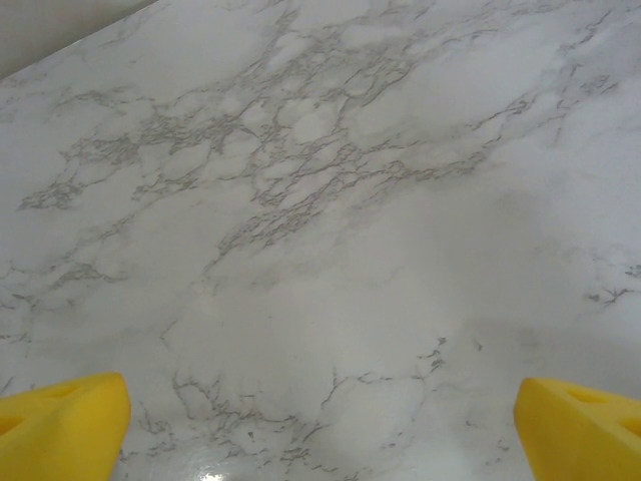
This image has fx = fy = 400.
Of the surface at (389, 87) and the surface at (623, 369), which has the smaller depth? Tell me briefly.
It looks like the surface at (623, 369) is nearer.
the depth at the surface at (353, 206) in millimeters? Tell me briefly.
Around 220 mm.
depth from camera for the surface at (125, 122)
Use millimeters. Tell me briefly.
It's about 308 mm away.
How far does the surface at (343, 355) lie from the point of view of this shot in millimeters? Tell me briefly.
Somewhere near 194 mm.
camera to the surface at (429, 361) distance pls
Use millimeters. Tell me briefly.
Approximately 181 mm.
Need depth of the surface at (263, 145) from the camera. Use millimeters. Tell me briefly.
I'd say 255 mm.
